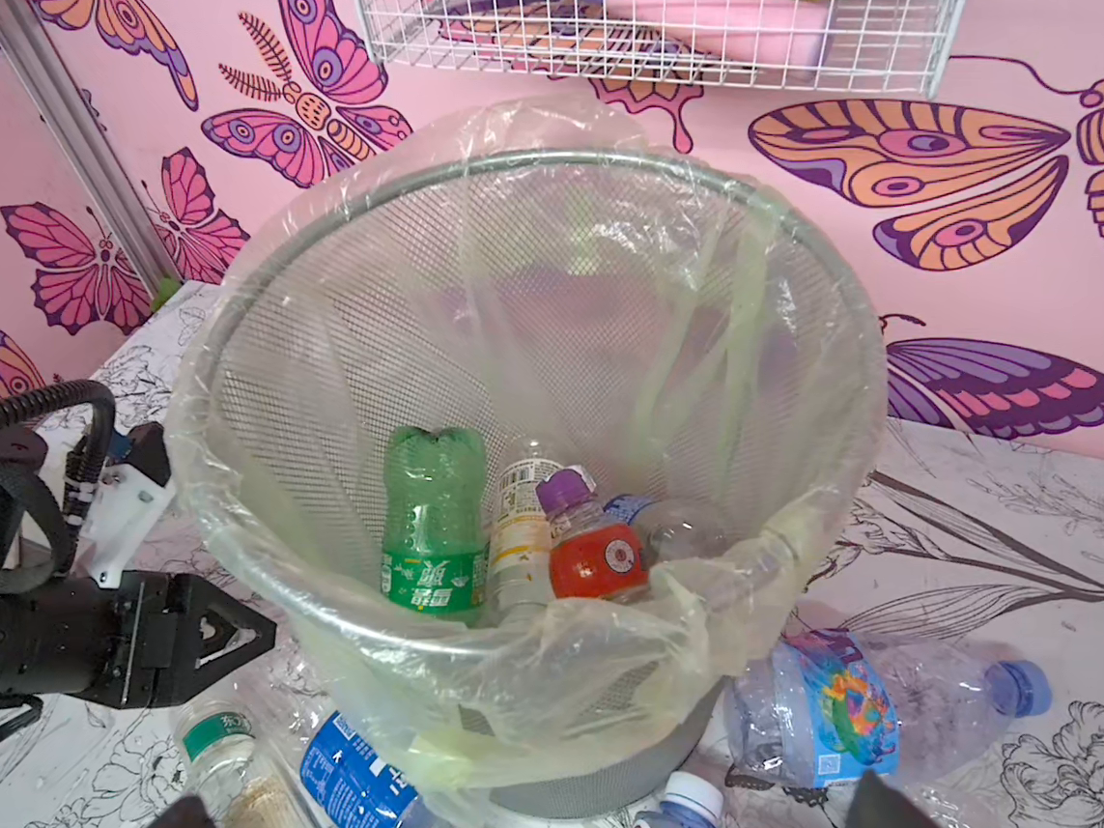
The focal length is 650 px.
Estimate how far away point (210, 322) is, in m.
0.273
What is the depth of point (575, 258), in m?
0.370
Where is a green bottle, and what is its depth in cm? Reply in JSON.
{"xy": [429, 464], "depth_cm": 37.1}
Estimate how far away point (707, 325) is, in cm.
34.5
